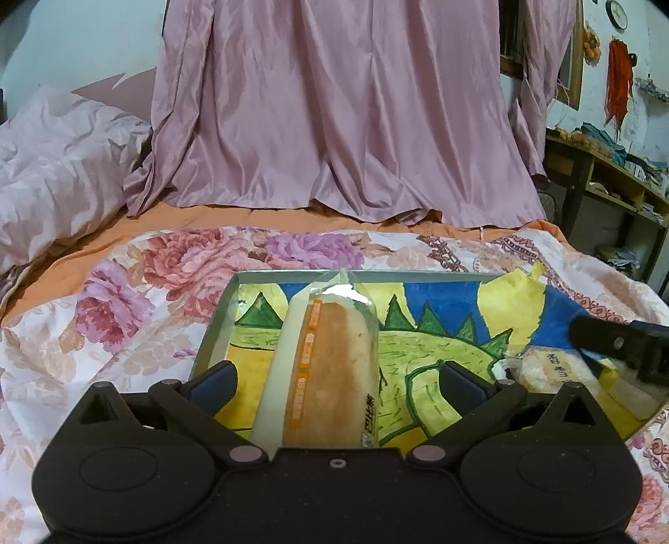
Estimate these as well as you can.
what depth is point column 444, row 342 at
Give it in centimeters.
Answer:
26.6 cm.
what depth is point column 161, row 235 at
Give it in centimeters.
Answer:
35.2 cm.
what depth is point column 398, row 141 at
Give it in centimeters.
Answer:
71.5 cm.
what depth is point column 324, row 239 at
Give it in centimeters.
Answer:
41.4 cm.
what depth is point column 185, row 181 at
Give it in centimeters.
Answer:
67.3 cm.
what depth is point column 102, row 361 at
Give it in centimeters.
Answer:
23.5 cm.
